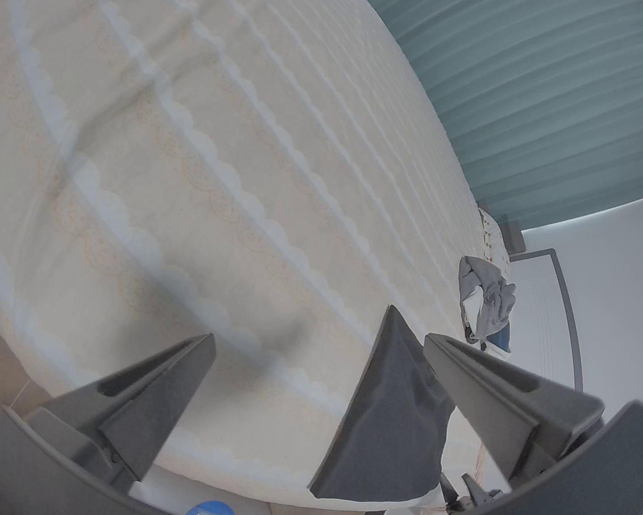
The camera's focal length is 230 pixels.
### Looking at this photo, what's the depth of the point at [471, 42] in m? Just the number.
0.811

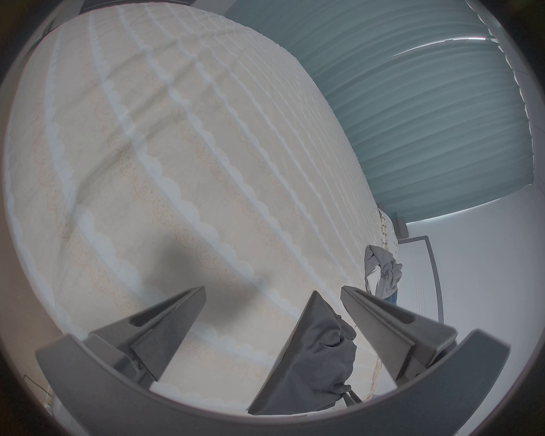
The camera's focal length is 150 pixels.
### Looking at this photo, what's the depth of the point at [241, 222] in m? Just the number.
0.172

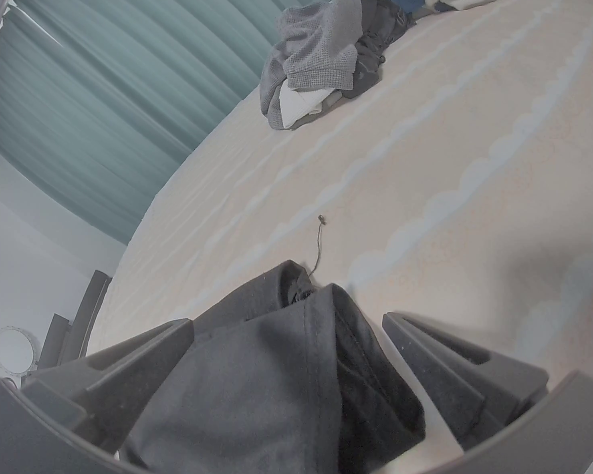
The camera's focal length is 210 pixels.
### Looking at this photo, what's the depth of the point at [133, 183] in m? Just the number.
1.558

